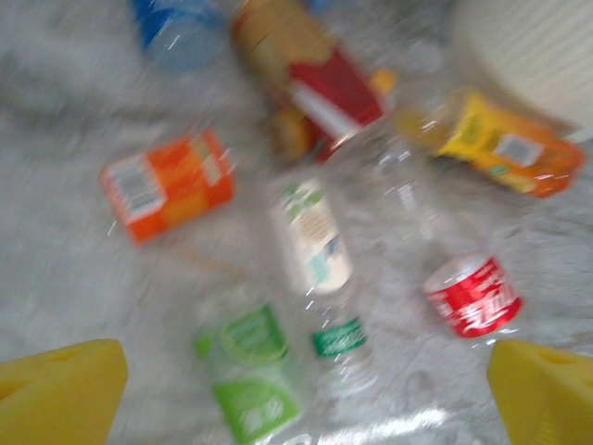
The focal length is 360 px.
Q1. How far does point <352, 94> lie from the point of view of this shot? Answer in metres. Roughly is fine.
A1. 0.27 metres

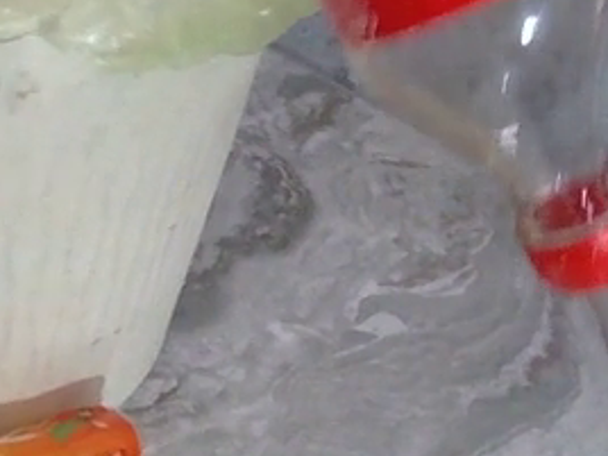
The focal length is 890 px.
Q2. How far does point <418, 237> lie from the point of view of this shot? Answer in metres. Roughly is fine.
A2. 0.65 metres

